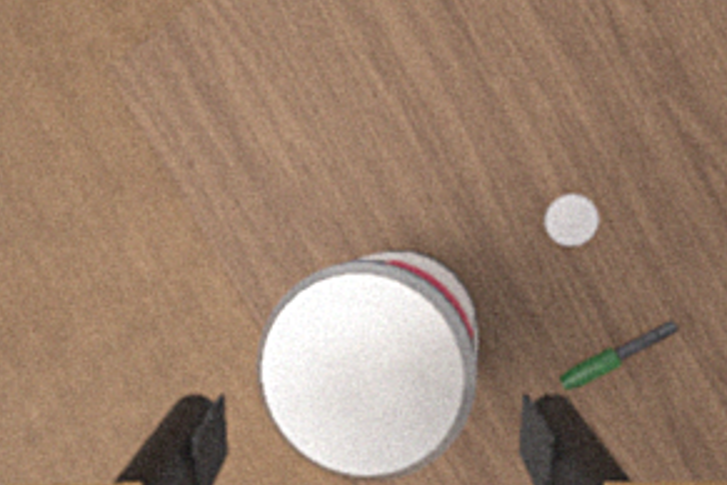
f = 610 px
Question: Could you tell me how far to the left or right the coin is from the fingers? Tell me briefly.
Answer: Approximately 9.2cm right.

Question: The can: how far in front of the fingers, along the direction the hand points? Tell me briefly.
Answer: That'd be 3.7cm.

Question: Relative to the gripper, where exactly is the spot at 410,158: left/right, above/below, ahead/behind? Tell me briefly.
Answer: You'd move 1.8cm right, 6.5cm up and 15.5cm forward.

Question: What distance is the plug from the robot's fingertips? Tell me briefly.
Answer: The fingertips are 16.3cm from the plug.

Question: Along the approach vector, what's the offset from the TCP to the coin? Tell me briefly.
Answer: Close to 13.6cm.

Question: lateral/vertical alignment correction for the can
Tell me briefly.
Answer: Move 0.1cm left and 0.2cm up to align with the can.

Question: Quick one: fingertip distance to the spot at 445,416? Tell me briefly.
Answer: About 4.1cm straight-line.

